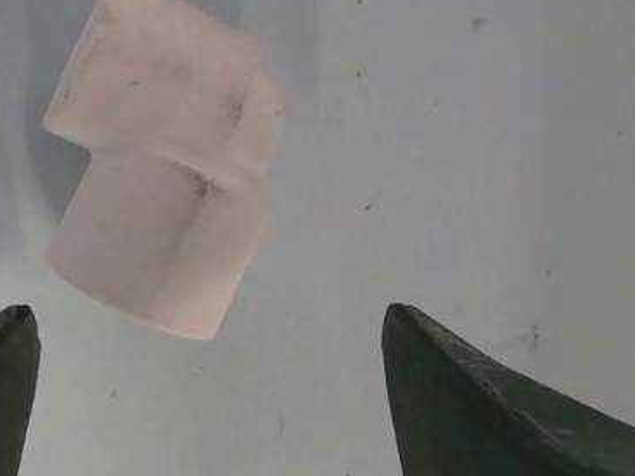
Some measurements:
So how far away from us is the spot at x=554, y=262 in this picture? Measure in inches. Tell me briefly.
8.8 inches.
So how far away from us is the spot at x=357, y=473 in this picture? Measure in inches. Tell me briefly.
8.2 inches or so.
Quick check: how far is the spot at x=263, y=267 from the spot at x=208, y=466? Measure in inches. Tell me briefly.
Around 2.1 inches.
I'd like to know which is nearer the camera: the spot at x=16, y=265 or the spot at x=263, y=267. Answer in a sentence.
I'd say the spot at x=16, y=265.
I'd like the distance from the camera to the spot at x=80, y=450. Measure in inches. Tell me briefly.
Somewhere near 6.7 inches.
